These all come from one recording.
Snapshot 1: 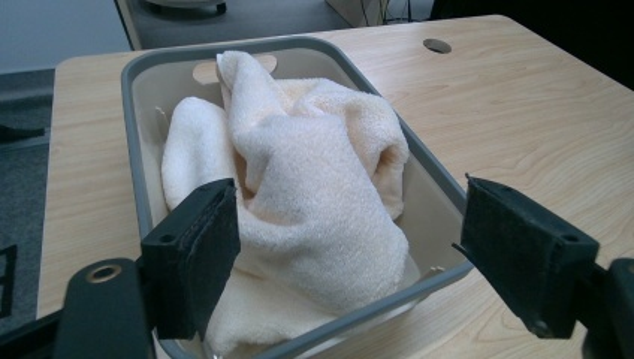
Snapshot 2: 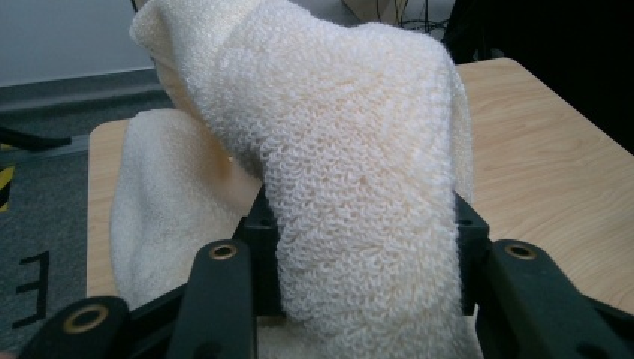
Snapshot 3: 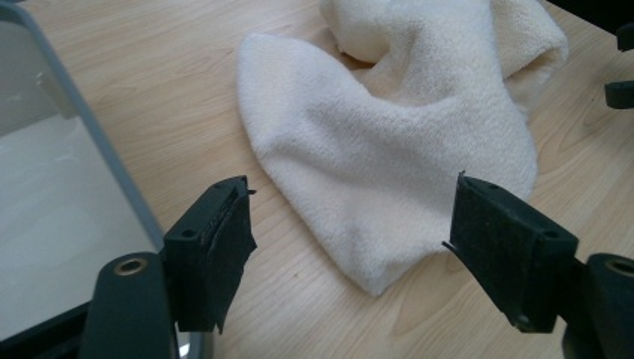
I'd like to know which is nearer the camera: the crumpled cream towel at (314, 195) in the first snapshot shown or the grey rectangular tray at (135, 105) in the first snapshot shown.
The crumpled cream towel is closest.
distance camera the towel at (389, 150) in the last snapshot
18.4 cm or so.
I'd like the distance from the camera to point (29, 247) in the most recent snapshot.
20.5 cm, roughly.
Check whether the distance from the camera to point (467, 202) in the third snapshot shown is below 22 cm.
Yes
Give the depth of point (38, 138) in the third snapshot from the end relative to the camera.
Point (38, 138) in the third snapshot from the end sits about 108.9 cm away.
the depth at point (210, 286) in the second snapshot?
Roughly 5.8 cm from the viewpoint.
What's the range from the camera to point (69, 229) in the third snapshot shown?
It's 21.3 cm away.
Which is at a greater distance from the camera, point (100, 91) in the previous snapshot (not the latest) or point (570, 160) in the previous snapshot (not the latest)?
Point (100, 91) in the previous snapshot (not the latest) is the more distant one.
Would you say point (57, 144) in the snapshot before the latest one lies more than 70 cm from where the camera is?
Yes
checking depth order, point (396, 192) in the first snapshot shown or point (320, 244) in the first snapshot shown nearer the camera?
Point (320, 244) in the first snapshot shown is the nearer one.
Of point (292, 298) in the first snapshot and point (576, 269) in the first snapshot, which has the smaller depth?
Closer: point (576, 269) in the first snapshot
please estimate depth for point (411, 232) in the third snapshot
That's 19.2 cm.
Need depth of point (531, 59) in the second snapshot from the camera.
Approximately 123.1 cm.
